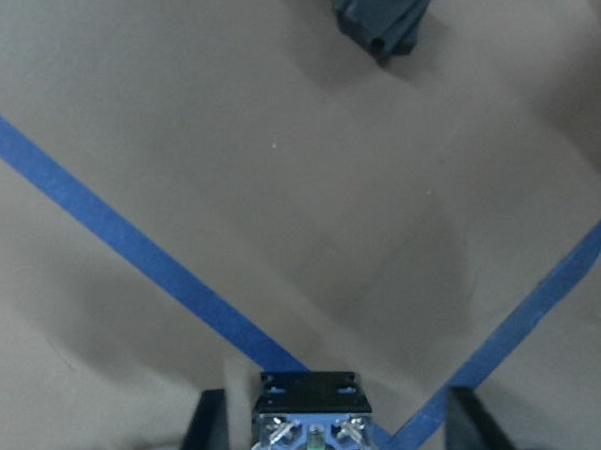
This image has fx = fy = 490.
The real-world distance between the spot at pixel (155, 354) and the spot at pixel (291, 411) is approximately 5.2 cm.
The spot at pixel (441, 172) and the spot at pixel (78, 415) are 14.5 cm apart.
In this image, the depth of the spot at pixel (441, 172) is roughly 16.2 cm.
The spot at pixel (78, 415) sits 16.3 cm from the camera.
